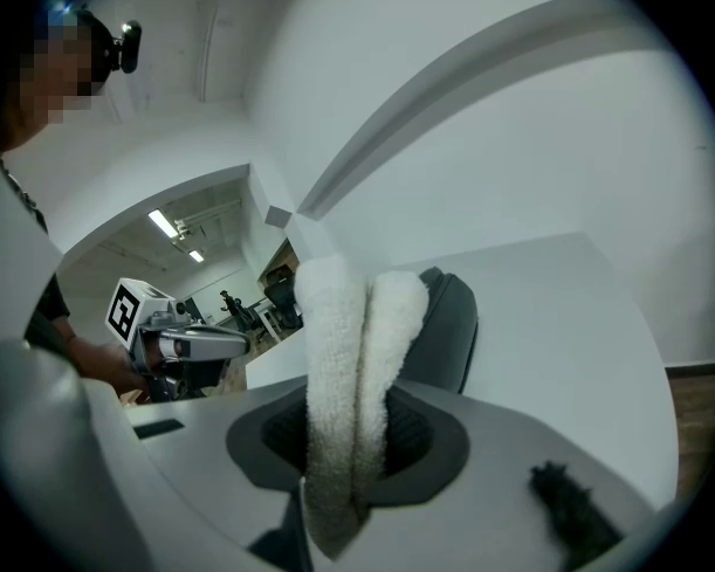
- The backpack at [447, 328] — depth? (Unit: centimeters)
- Around 20.0 cm
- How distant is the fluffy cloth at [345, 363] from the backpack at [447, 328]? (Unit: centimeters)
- Around 17.5 cm
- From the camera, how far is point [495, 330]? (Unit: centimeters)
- Around 27.3 cm
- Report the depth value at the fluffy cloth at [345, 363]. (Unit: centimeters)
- Around 6.9 cm
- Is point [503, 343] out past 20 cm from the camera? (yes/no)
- Yes
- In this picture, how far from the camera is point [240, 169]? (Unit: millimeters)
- Around 1312 mm
